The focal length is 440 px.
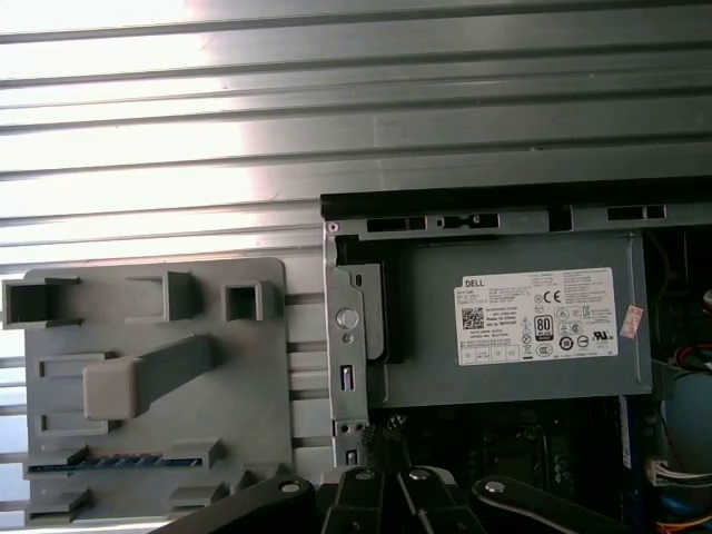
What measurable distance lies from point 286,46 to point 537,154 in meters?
0.233

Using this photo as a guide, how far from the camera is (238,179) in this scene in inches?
14.66

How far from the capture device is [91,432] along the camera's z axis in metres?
0.348

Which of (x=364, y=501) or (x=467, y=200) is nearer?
(x=364, y=501)

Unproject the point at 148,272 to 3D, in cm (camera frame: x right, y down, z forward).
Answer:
(-17.1, -0.1, 36.4)

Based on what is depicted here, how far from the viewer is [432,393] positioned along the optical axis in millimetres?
210

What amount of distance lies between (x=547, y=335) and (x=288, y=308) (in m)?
0.216

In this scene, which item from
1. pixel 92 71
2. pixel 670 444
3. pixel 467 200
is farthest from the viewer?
pixel 92 71

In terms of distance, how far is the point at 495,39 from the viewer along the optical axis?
374 millimetres

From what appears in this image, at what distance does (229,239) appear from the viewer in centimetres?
37.1

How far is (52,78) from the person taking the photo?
37.7cm

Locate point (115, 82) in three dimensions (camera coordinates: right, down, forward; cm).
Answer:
(-20.6, -16.4, 37.6)

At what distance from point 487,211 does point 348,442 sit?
12.2 centimetres

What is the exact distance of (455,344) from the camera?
211mm

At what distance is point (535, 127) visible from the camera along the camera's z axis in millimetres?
372

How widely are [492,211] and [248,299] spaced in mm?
215

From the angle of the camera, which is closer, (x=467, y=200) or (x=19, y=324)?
(x=467, y=200)

